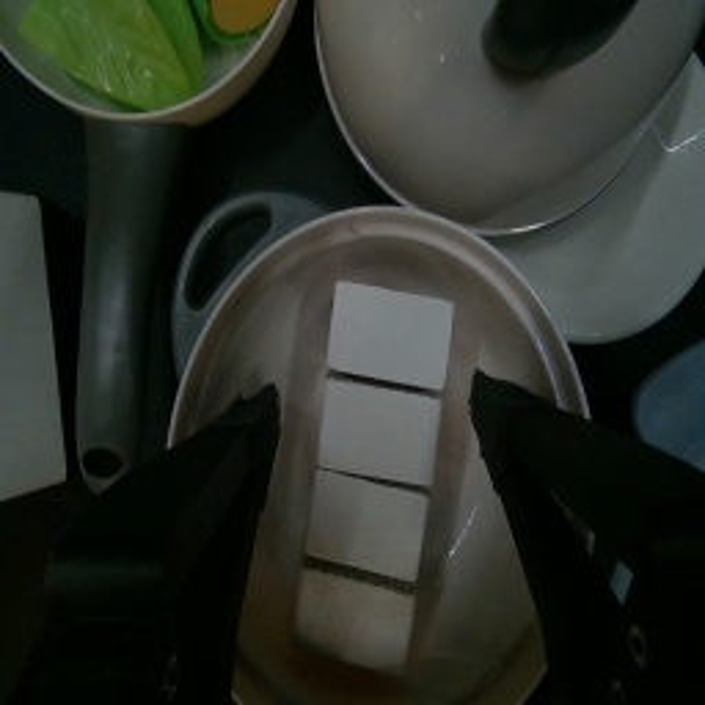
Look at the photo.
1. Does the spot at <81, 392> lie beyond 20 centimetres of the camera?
no
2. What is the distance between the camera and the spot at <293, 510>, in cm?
14.7 centimetres
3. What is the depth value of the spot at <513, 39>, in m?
0.097 metres
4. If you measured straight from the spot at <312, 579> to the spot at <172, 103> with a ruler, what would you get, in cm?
12.8 centimetres
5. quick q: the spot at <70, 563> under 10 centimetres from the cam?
yes
